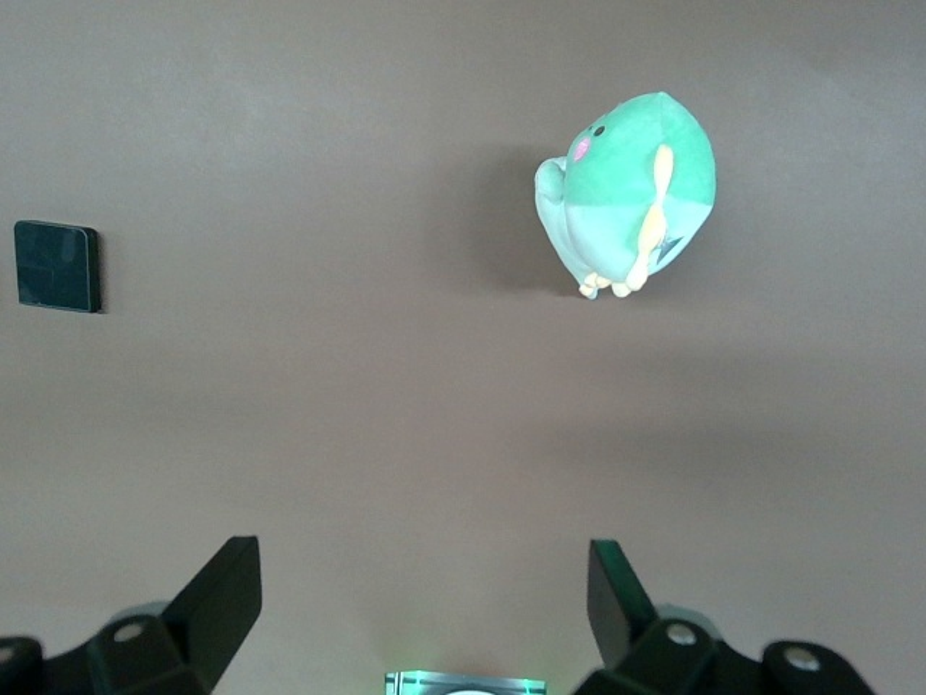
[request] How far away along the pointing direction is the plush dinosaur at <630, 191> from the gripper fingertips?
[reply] 21.4 centimeters.
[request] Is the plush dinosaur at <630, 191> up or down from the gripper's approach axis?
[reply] Up.
